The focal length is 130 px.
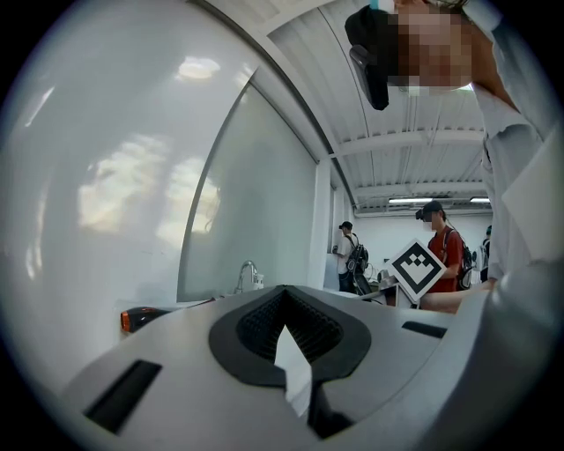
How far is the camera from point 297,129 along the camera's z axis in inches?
65.15

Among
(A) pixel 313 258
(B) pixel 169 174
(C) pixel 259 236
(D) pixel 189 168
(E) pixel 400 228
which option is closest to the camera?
(B) pixel 169 174

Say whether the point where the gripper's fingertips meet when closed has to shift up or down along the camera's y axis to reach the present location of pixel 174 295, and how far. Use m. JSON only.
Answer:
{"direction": "down", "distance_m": 0.235}

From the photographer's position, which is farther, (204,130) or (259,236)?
(259,236)

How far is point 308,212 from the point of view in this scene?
1.810m

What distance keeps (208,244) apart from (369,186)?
4174 millimetres

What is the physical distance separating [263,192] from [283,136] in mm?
817

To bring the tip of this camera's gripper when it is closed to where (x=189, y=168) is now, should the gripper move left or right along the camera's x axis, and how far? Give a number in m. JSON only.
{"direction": "left", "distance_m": 0.398}

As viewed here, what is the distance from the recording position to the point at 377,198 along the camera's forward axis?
12.243 ft

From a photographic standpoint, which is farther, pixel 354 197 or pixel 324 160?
pixel 354 197

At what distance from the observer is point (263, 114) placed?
111.9 centimetres

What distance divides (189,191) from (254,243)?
0.591 m

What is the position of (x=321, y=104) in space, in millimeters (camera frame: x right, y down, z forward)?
(567, -1680, 1459)

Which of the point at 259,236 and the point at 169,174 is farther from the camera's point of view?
the point at 259,236

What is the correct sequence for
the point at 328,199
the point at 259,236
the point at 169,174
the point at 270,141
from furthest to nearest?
the point at 328,199 → the point at 270,141 → the point at 259,236 → the point at 169,174

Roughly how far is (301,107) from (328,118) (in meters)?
0.527

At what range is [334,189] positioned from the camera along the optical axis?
3.024 meters

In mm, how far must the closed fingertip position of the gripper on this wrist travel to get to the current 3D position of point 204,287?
755

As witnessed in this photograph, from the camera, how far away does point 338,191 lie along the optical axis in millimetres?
2999

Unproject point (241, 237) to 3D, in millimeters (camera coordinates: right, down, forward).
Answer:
(-265, 93, 886)

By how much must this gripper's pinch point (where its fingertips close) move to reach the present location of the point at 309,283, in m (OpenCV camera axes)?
(0.379, 0.744, 1.566)

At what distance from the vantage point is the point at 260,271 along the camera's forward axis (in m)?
1.008

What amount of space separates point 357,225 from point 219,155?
4.850 metres

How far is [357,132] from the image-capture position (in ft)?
5.965

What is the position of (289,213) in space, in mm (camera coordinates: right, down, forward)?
(91, -107, 1397)

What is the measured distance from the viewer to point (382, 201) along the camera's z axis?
3.817 metres

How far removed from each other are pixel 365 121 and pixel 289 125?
4.075 feet
